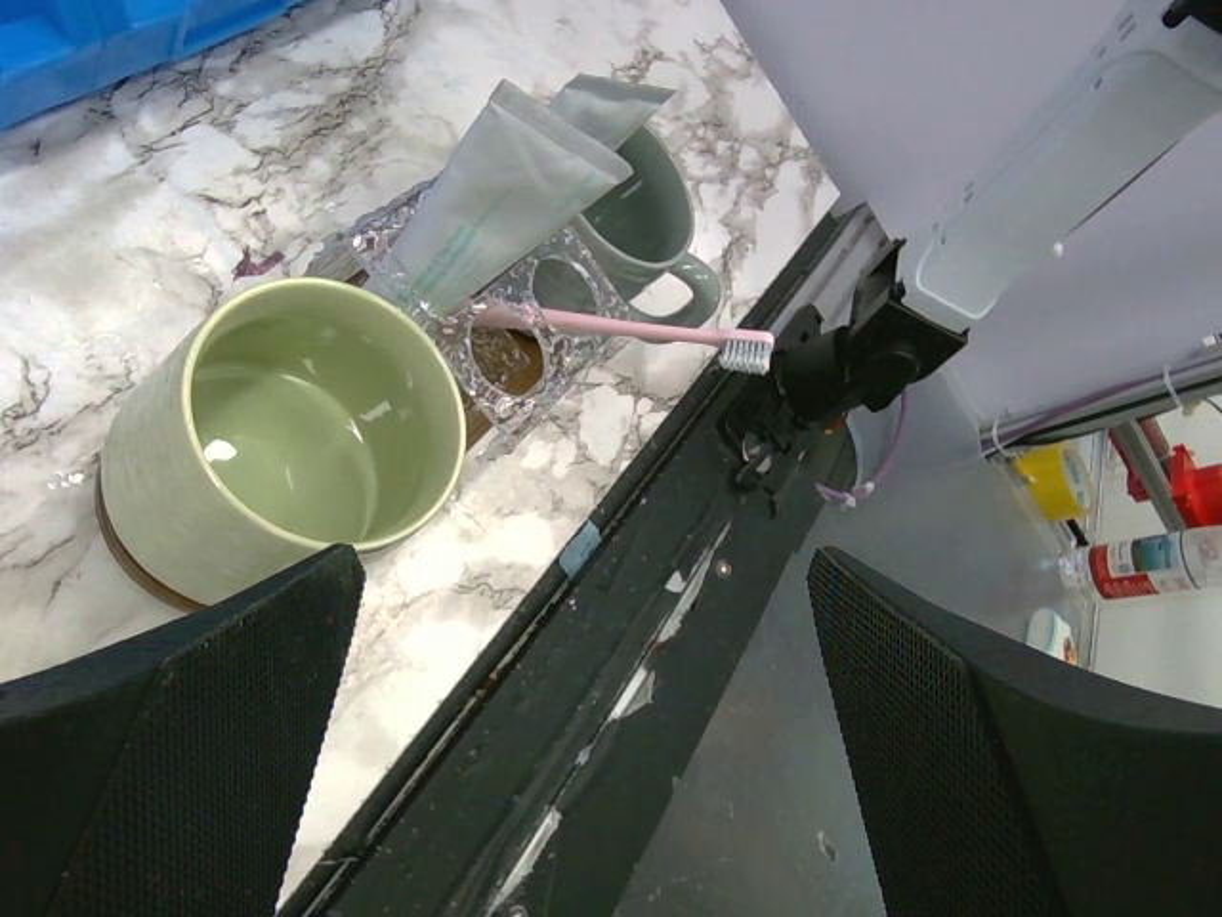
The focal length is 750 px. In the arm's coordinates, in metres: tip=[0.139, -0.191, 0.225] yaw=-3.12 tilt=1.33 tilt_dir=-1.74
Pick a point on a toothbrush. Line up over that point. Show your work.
Toothbrush: pixel (745, 348)
Spot straight below the gripper: (265, 669)
Error right in the image ≈ 0.121 m
Error up in the image ≈ 0.122 m
Image right, in the arm's axes = (cos(yaw), sin(yaw)) = (cos(-3.12), sin(-3.12)) = (-1.000, -0.022)
Image up, in the arm's axes = (-sin(yaw), cos(yaw)) = (0.022, -1.000)
Move = error right * image right + error up * image up = 0.121 * (-1.000, -0.022) + 0.122 * (0.022, -1.000) = (-0.118, -0.125) m
New position = tip + move = (0.139, -0.191) + (-0.118, -0.125) = (0.021, -0.316) m
Length of the move = sqrt((-0.118)^2 + (-0.125)^2) = 0.172 m
Already lined up (within 0.02 m)? 0.172 >= 0.02, so no
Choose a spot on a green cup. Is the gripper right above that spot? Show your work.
Green cup: pixel (294, 430)
Spot straight below the gripper: (265, 669)
Error right in the image ≈ -0.013 m (as if seen from straight overhead; perspective puts the point's pixel right of the landing spot)
Error up in the image ≈ 0.092 m
Image right, in the arm's axes = (cos(yaw), sin(yaw)) = (cos(-3.12), sin(-3.12)) = (-1.000, -0.022)
Image up, in the arm's axes = (-sin(yaw), cos(yaw)) = (0.022, -1.000)
Move = error right * image right + error up * image up = -0.013 * (-1.000, -0.022) + 0.092 * (0.022, -1.000) = (0.015, -0.092) m
New position = tip + move = (0.139, -0.191) + (0.015, -0.092) = (0.154, -0.283) m
Length of the move = sqrt(0.015^2 + (-0.092)^2) = 0.093 m
Lined up (within 0.02 m)? 0.093 >= 0.02, so no
